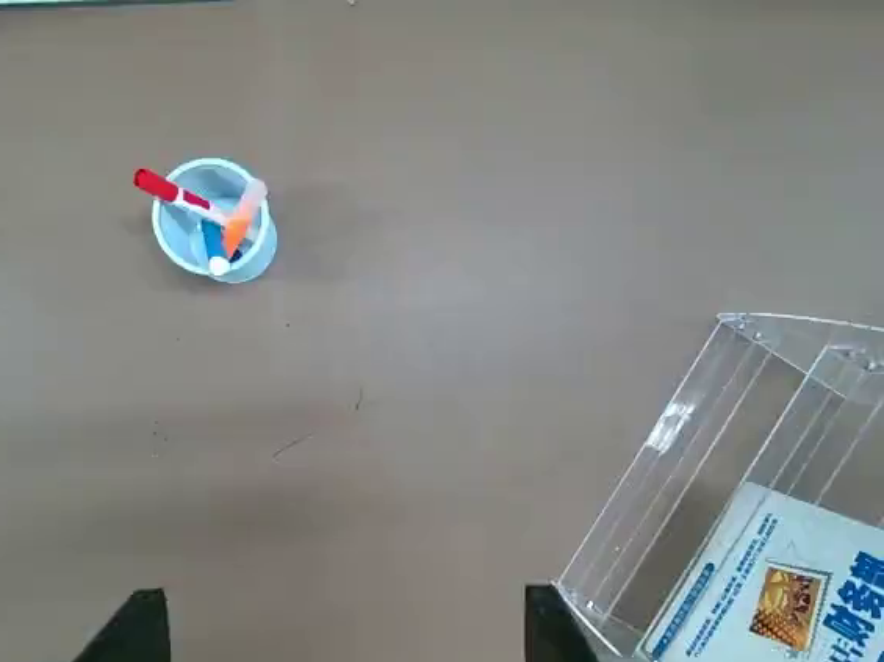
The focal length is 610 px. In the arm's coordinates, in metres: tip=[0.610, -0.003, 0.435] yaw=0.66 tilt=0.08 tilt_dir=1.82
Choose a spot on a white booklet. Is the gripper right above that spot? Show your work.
White booklet: at (778, 609)
Going straight down, the gripper lands at: (363, 418)
Offset right in the picture ≈ 0.301 m
Offset up in the picture ≈ -0.128 m
Picture right, in the arm's axes = (cos(yaw), sin(yaw)) = (cos(0.66), sin(0.66)) = (0.790, 0.613)
Picture up, in the arm's axes = (-sin(yaw), cos(yaw)) = (-0.613, 0.790)
Move = offset right · picture right + offset up · picture up = 0.301 · (0.790, 0.613) + (-0.128) · (-0.613, 0.790) = (0.316, 0.083) m
Target = tip + move = (0.610, -0.003) + (0.316, 0.083) = (0.926, 0.080) m
Distance to move = √(0.316² + 0.083²) = 0.327 m
Lined up (within 0.02 m)? 0.327 ≥ 0.02, so no
